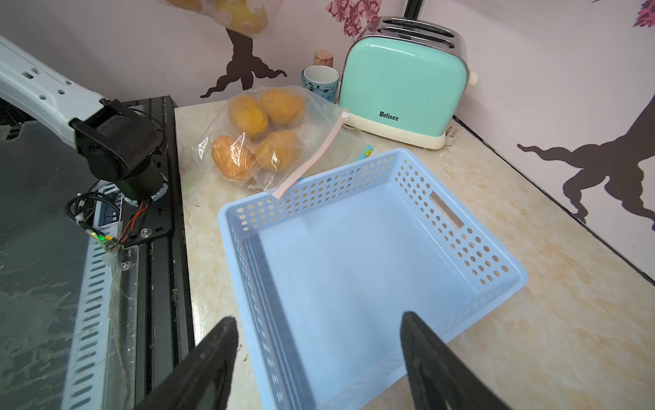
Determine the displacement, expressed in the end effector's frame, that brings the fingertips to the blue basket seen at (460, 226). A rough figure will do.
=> It's 0.22 meters right, 0.12 meters down and 0.25 meters forward.
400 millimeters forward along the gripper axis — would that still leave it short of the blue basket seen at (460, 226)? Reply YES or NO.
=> NO
